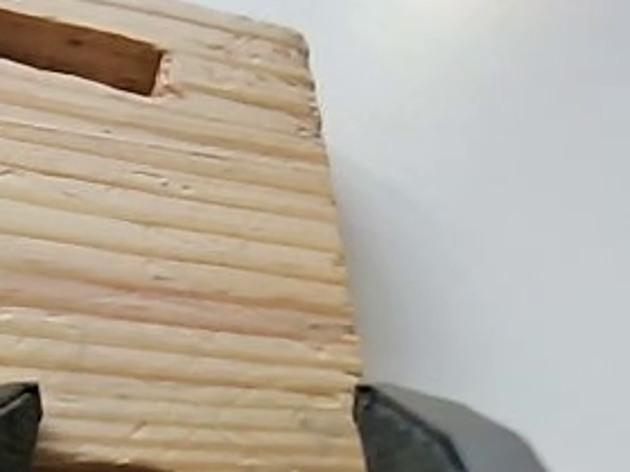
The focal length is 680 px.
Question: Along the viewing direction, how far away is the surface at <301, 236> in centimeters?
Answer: 13.9

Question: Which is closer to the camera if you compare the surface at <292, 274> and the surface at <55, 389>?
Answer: surface at <55, 389>

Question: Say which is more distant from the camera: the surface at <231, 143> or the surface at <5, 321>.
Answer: surface at <231, 143>

